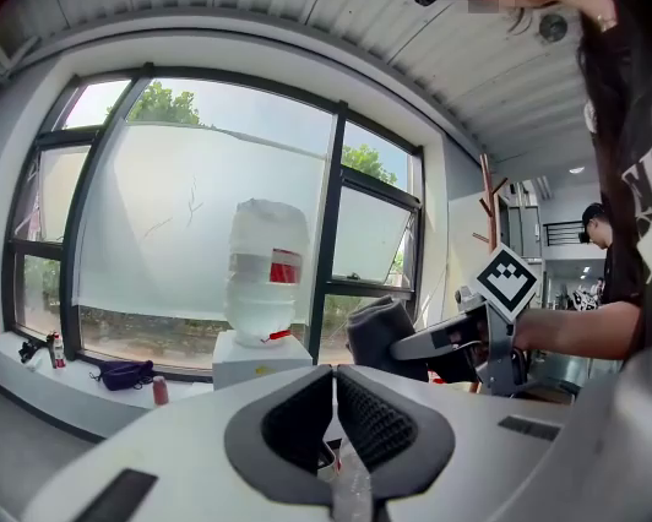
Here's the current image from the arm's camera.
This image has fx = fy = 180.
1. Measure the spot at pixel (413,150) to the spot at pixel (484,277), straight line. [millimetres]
about 2096 millimetres
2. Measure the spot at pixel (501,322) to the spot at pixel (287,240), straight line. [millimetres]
about 543 millimetres
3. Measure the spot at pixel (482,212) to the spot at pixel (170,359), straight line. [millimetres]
about 2353 millimetres
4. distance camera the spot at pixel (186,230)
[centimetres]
about 97.8 centimetres
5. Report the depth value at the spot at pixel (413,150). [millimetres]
about 1708 millimetres
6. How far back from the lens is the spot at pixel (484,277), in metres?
about 0.161 metres
